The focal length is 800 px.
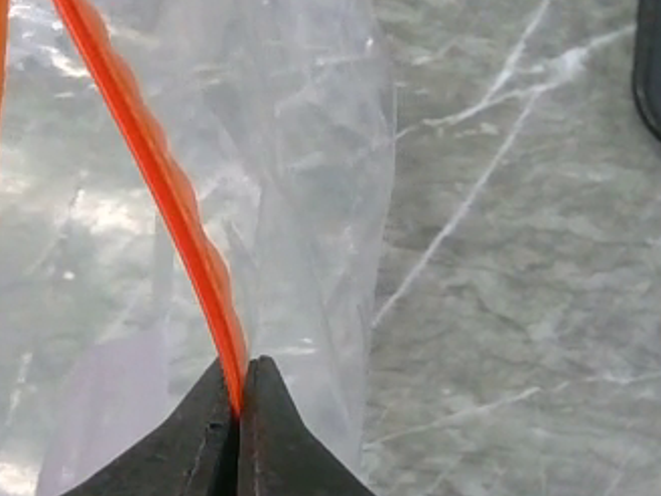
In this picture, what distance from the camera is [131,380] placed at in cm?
40.3

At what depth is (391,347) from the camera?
40.5cm

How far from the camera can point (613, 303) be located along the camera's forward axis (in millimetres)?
409

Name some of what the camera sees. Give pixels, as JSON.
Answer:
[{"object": "zipper", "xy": [117, 99]}]

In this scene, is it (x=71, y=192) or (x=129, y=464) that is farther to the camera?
(x=71, y=192)

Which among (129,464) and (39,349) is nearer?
(129,464)

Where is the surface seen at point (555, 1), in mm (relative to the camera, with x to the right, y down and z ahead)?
(116, -128, 426)

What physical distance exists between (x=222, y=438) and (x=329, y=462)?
0.053 feet

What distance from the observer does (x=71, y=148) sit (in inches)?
16.34

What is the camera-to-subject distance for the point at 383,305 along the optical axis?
16.05 inches

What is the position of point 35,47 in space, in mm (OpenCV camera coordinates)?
(-160, -108, 420)

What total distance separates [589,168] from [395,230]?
0.340 ft

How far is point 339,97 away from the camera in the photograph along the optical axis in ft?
1.365

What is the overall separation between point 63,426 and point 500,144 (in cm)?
26.9

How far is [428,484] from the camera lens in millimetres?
398

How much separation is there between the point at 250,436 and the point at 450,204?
32.4 cm

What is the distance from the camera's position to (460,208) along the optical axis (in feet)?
1.358
